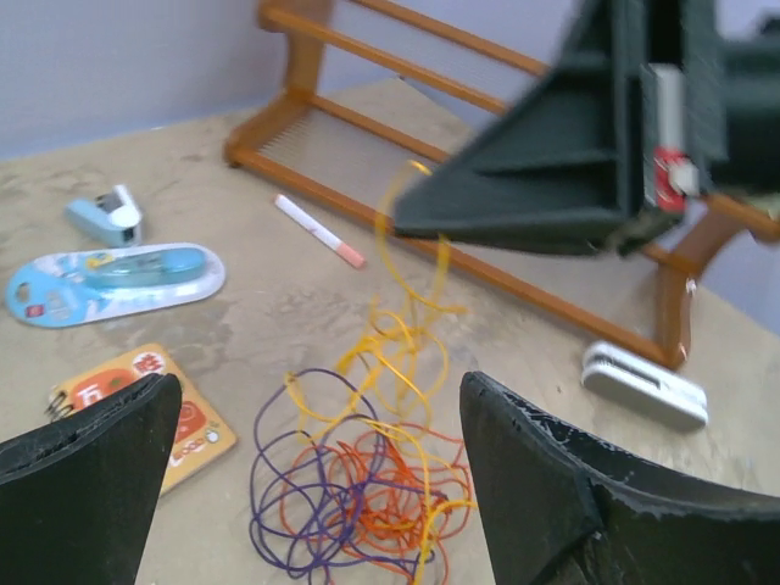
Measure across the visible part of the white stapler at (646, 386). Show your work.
True size ≈ 4.2 cm
Opposite edges: (636, 409), (656, 366)
Size in the image = √((656 − 636)² + (409 − 366)²) = 47 px
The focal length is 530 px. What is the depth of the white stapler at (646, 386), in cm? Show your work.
Distance = focal length × true size ÷ size in the image = 530 × 4.2 ÷ 47 = 47.4 cm
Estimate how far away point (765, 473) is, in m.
0.439
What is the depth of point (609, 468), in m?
0.081
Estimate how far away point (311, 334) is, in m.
0.439
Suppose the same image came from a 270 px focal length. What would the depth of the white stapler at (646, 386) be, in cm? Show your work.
Distance = focal length × true size ÷ size in the image = 270 × 4.2 ÷ 47 = 24.1 cm
